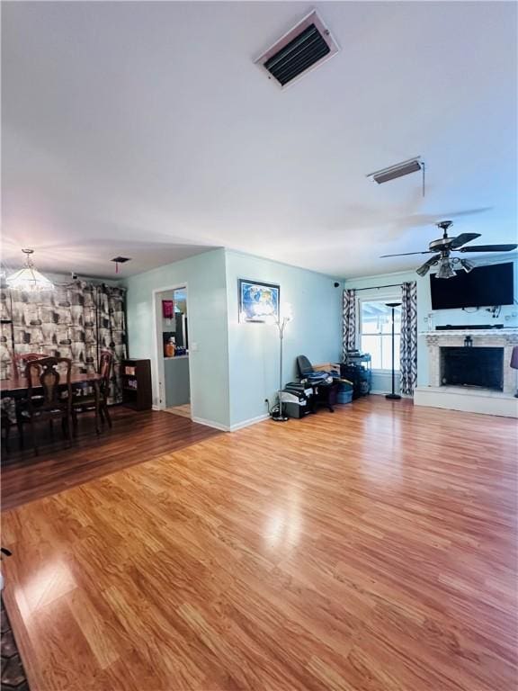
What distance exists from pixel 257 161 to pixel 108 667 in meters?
2.83

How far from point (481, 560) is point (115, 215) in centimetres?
398

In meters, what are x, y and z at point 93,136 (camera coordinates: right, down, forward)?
(-0.98, -1.24, 1.74)

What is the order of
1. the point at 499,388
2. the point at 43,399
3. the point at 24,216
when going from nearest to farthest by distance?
the point at 24,216 → the point at 43,399 → the point at 499,388

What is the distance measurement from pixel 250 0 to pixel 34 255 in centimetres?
440

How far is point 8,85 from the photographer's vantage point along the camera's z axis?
137 centimetres

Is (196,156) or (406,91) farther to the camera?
(196,156)

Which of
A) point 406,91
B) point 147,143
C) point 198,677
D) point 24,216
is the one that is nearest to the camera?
point 198,677

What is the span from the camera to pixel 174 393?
5820 mm

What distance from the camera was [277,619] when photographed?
1.45m

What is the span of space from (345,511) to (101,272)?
214 inches

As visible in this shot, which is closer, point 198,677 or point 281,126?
point 198,677

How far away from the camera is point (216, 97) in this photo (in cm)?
148

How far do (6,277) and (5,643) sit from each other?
4.17 m

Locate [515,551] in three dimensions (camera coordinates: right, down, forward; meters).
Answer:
(1.63, 1.31, 1.86)

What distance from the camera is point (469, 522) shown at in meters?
2.16

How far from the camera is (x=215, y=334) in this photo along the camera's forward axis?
4.32 m

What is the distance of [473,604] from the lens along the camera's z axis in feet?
4.98

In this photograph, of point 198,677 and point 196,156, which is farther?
point 196,156

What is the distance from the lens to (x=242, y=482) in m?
2.79

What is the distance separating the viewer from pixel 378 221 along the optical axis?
10.6ft

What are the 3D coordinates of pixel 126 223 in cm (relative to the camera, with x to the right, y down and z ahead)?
(-141, -130, 312)

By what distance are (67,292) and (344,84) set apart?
5588 mm
